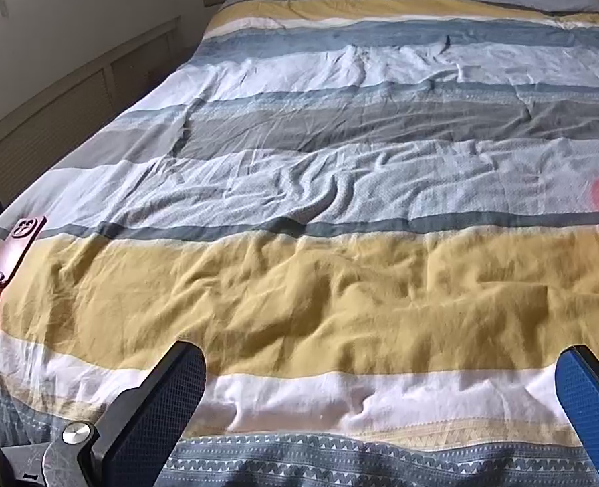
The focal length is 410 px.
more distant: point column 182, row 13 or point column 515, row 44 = point column 182, row 13
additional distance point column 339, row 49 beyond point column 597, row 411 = 962 millimeters
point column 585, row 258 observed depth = 334 millimeters
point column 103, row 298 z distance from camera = 441 millimeters
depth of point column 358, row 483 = 227 millimeters
